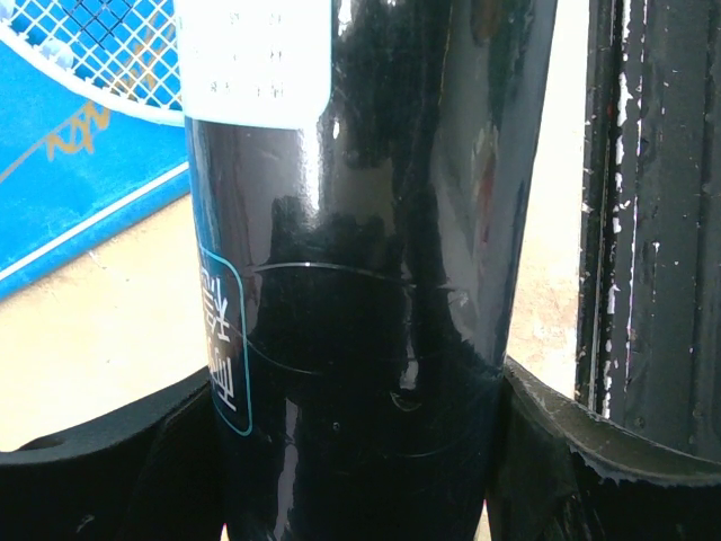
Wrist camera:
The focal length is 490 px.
Q: I want to know how far the spot at [341, 459] is from the camera. [inches] Round it. Reply in plain English.
A: From the look of it, the spot at [341, 459] is 3 in from the camera.
Q: Distance of the spot at [347, 504] relative to the spot at [456, 285] (inches)? Round it. Reply in plain English.
A: The real-world distance between the spot at [456, 285] and the spot at [347, 504] is approximately 2 in.
Q: how far apart the spot at [64, 177] and the spot at [617, 319]
[inches] Round it. Reply in plain English.
A: A straight line from the spot at [64, 177] to the spot at [617, 319] would be 11 in long.
Q: Which is nearer to us in this shot, the spot at [617, 319] or the spot at [486, 416]? Reply in plain English.
A: Measured from the camera, the closer of the spot at [617, 319] and the spot at [486, 416] is the spot at [486, 416].
Q: Does the spot at [456, 285] sit beyond the 1.3 in mark from the camera? Reply YES or NO.
A: YES
Q: For this image, determine the depth of the spot at [64, 177]. [inches] Round it. Reply in plain English.
A: From the viewpoint of this photo, the spot at [64, 177] is 9 in away.
